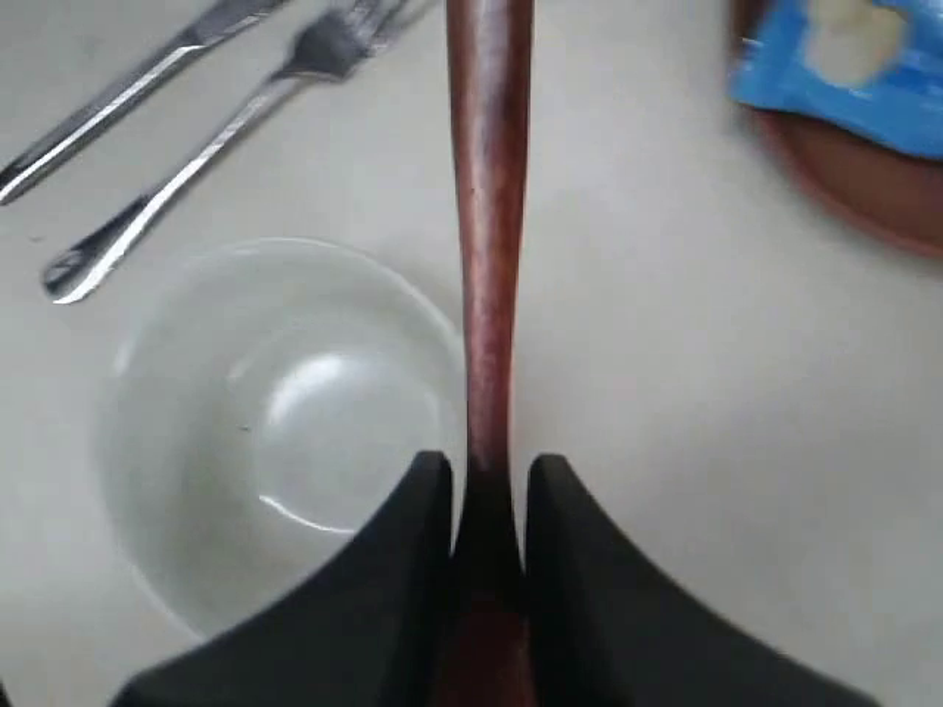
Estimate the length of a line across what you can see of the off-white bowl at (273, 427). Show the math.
Actual span ≈ 12.3 cm
Opposite edges: (113, 525), (419, 294)
Apparent span = √((419 − 113)² + (525 − 294)²) = 383 px
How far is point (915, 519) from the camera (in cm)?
23.4
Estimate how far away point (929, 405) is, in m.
0.234
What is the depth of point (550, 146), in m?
0.258
